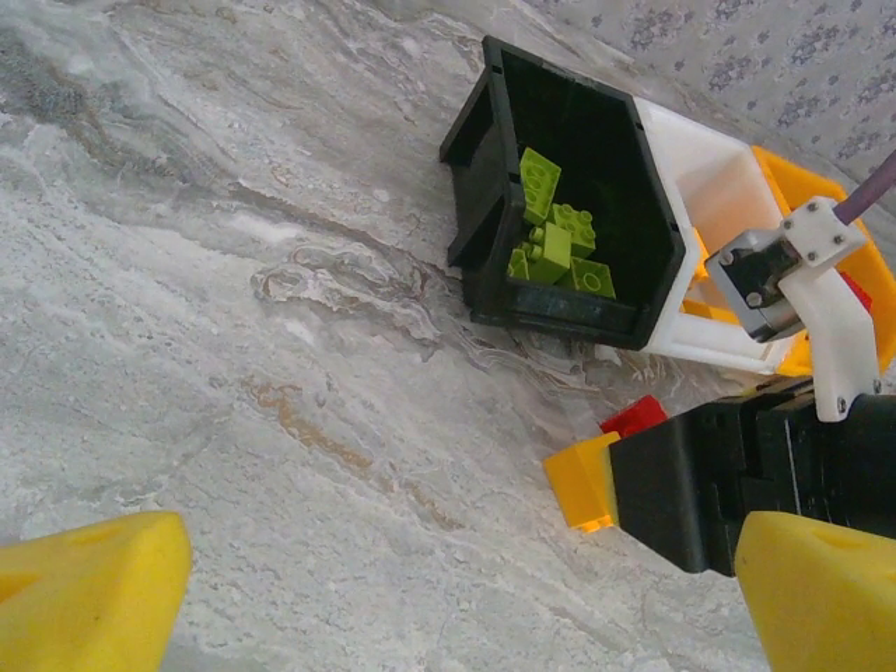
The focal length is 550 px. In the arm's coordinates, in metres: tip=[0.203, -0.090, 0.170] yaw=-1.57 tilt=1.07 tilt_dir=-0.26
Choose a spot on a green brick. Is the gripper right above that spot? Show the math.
Green brick: at (539, 175)
Spot straight below the gripper: (288, 621)
Gap right in the image ≈ 0.134 m
Gap up in the image ≈ 0.305 m
Image right, in the arm's axes = (cos(yaw), sin(yaw)) = (cos(-1.57), sin(-1.57)) = (0.001, -1.000)
Image up, in the arm's axes = (-sin(yaw), cos(yaw)) = (1.000, 0.001)
Move = gap right * image right + gap up * image up = 0.134 * (0.001, -1.000) + 0.305 * (1.000, 0.001) = (0.305, -0.134) m
Goal = tip + move = (0.203, -0.090) + (0.305, -0.134) = (0.508, -0.224) m
Distance to move = sqrt(0.305^2 + (-0.134)^2) = 0.333 m
Lined up (within 0.02 m)? 0.333 >= 0.02, so no
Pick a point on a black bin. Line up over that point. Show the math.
Black bin: at (527, 101)
Spot straight below the gripper: (288, 621)
Gap right in the image ≈ 0.098 m
Gap up in the image ≈ 0.317 m
Image right, in the arm's axes = (cos(yaw), sin(yaw)) = (cos(-1.57), sin(-1.57)) = (0.001, -1.000)
Image up, in the arm's axes = (-sin(yaw), cos(yaw)) = (1.000, 0.001)
Move = gap right * image right + gap up * image up = 0.098 * (0.001, -1.000) + 0.317 * (1.000, 0.001) = (0.317, -0.098) m
Goal = tip + move = (0.203, -0.090) + (0.317, -0.098) = (0.520, -0.188) m
Distance to move = sqrt(0.317^2 + (-0.098)^2) = 0.332 m
Already lined up (within 0.02 m)? 0.332 >= 0.02, so no
